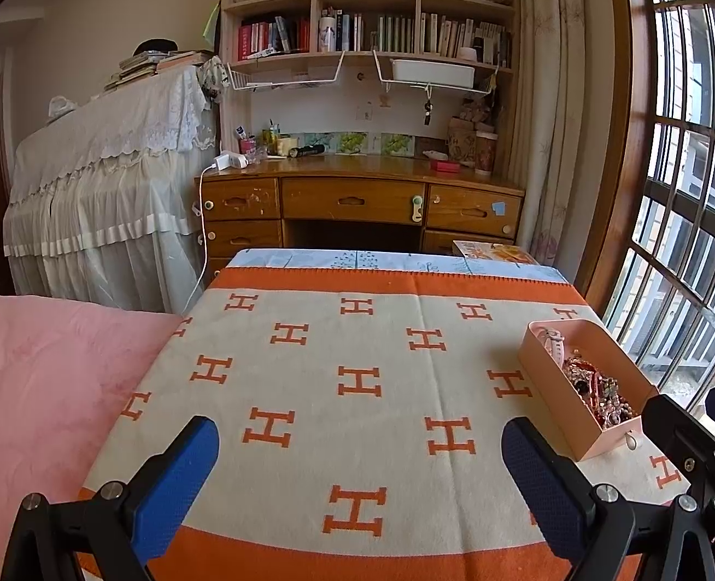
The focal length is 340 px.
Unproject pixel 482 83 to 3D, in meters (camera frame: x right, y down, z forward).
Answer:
(0.481, -0.821, 1.072)

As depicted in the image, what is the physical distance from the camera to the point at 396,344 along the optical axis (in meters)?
0.41

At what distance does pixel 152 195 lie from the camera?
1.05m

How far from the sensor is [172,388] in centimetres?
32.8

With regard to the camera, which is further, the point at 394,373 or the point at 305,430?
the point at 394,373

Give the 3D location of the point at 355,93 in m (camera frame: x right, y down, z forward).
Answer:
(-0.011, -0.921, 1.377)

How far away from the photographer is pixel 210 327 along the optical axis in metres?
0.43

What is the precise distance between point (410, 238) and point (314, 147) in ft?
2.16

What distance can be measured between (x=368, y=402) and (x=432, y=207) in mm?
886

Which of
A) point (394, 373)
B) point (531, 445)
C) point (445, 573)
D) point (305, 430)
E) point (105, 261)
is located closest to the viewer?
point (531, 445)

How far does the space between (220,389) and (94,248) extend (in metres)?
1.34

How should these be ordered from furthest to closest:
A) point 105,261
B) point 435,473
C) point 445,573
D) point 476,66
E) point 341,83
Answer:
point 341,83
point 105,261
point 476,66
point 435,473
point 445,573

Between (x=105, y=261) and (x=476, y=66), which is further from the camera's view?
(x=105, y=261)

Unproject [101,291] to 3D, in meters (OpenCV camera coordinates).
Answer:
(-1.172, -0.031, 1.217)

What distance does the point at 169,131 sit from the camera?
1.08 metres

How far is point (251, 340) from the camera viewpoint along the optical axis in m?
0.41

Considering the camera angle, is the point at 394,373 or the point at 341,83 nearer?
the point at 394,373

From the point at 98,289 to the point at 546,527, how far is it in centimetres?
169.4

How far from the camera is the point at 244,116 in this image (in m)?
1.36

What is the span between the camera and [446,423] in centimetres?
30.2

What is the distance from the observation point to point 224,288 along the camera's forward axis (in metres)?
0.52

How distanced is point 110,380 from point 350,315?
0.47m

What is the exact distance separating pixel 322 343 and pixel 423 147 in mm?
1344
